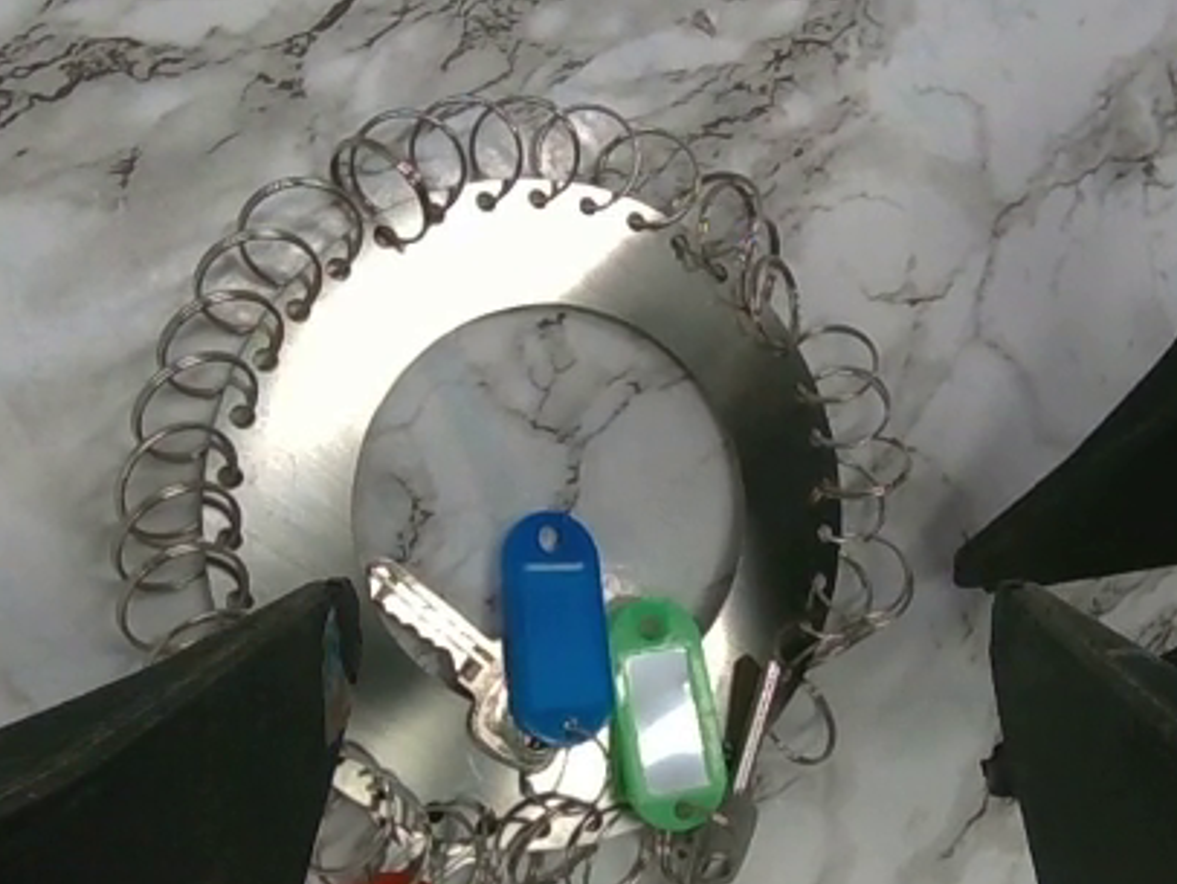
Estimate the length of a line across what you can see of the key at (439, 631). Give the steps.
Actual span ≈ 5.3 cm
Opposite edges: (382, 559), (543, 764)
Span in pixels = √((543 - 382)² + (764 - 559)²) = 261 px
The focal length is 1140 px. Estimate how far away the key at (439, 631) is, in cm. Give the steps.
Distance = focal length · actual span / span in pixels = 1140 · 5.3 / 261 = 23.1 cm
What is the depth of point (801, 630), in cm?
26.7
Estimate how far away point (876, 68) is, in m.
0.295
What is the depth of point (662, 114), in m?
0.261
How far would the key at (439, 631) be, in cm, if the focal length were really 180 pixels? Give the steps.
Distance = focal length · actual span / span in pixels = 180 · 5.3 / 261 = 3.7 cm
